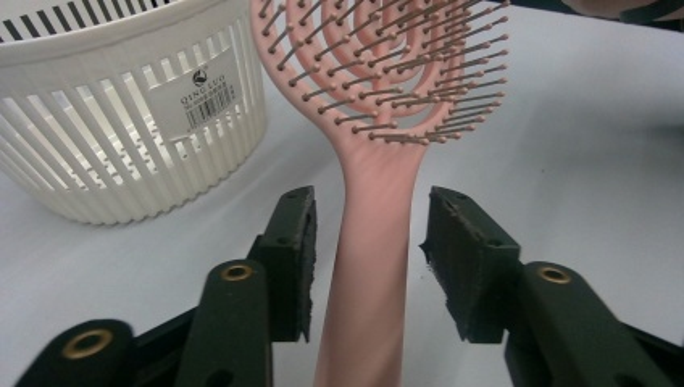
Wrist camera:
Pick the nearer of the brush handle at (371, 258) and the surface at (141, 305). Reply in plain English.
the brush handle at (371, 258)

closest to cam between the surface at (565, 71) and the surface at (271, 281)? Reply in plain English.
That would be the surface at (271, 281).

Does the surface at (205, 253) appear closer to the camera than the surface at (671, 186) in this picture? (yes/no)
yes

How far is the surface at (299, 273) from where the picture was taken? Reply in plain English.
It's roughly 75 mm from the lens.

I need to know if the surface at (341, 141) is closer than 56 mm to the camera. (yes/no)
no

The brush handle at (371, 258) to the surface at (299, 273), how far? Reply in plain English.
Estimated: 18 mm.

